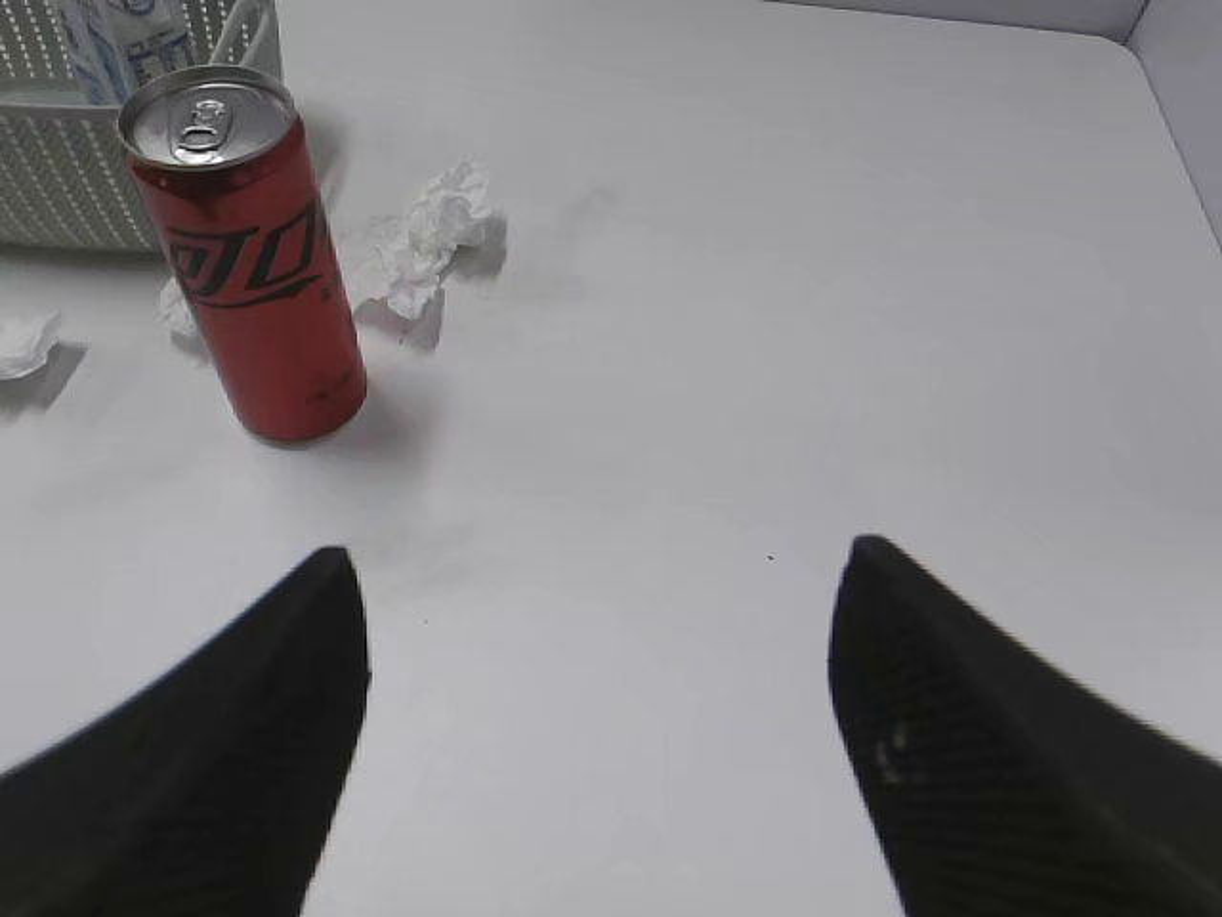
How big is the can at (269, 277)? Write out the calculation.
Real size ≈ 14.1 cm
Edges: (184, 69), (332, 428)
Size in the image = sqrt((332 - 184)^2 + (428 - 69)^2) = 388 px
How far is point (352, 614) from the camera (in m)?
0.114
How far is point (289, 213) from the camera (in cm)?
30.4
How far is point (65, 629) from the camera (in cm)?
33.0
